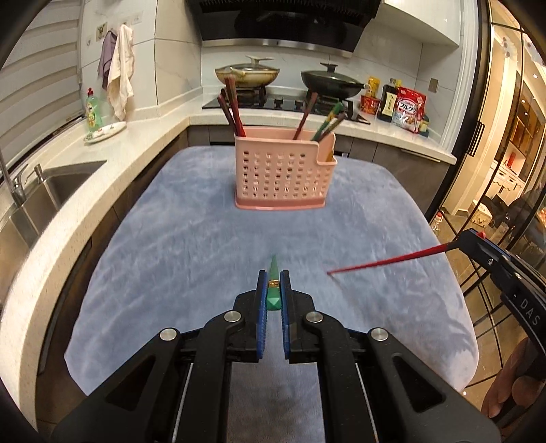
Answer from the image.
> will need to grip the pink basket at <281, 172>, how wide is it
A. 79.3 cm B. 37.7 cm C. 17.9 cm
C.
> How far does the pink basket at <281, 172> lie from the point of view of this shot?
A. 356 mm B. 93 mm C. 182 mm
A.
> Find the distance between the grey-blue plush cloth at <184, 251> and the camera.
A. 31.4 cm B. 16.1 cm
A.
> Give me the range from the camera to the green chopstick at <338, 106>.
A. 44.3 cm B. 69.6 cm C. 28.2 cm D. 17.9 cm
C.
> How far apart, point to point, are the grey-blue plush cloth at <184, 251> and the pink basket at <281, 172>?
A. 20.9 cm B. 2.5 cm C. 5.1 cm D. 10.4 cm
A.
